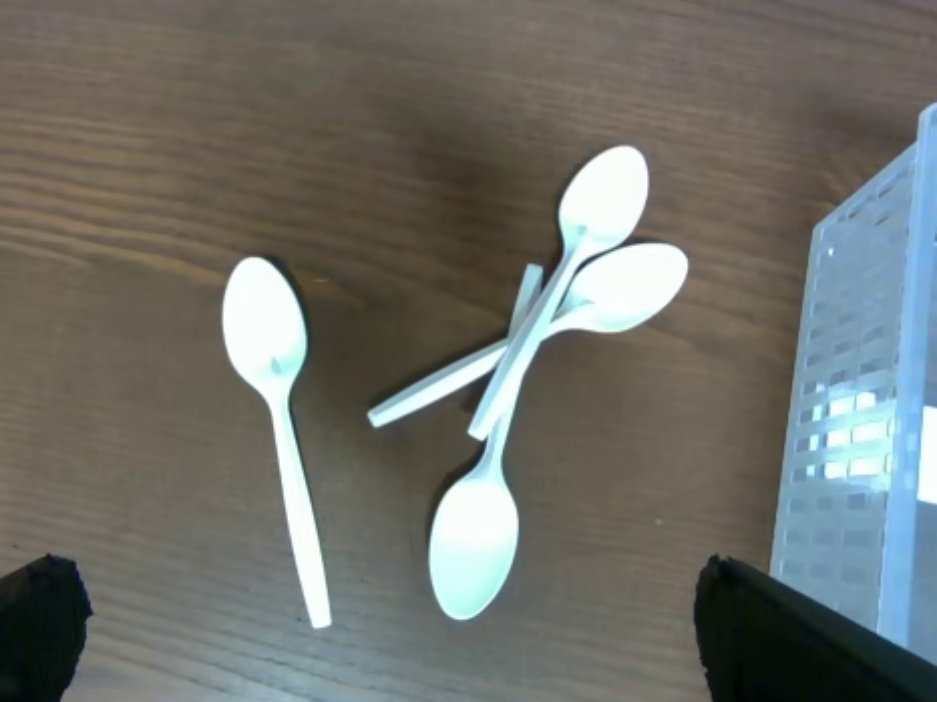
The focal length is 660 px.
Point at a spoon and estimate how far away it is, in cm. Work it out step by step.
Location: (264, 324)
Edges: (252, 257), (314, 626)
Apparent size = √((314 - 252)² + (626 - 257)²) = 374 px
Physical size ≈ 16.9 cm
Distance = focal length × physical size / apparent size = 660 × 16.9 / 374 = 29.8 cm
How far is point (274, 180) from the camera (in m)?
0.331
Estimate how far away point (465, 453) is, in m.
0.300
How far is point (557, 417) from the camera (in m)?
0.305
